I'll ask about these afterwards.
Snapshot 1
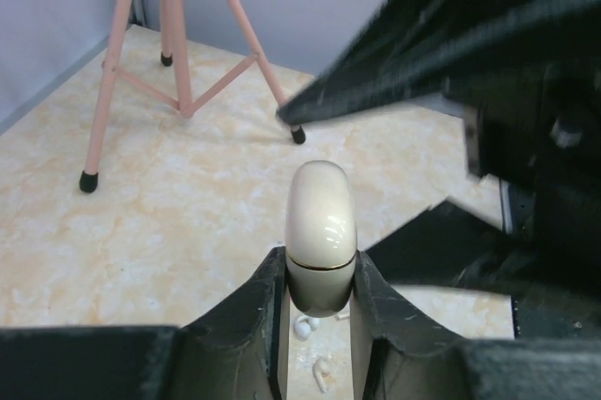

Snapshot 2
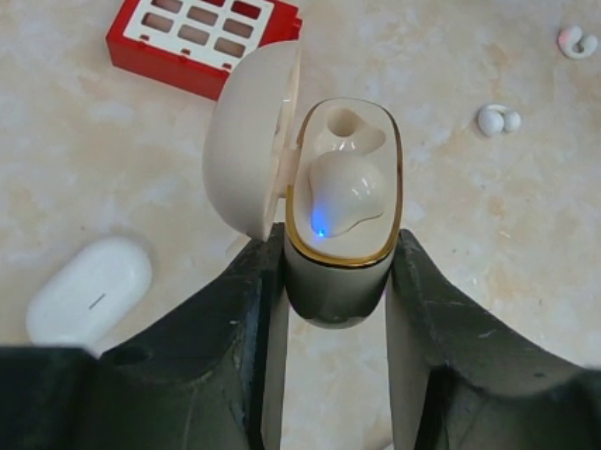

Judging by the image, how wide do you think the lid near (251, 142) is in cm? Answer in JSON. {"value_cm": 1.7}
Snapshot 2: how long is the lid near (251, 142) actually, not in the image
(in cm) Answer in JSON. {"value_cm": 3.8}
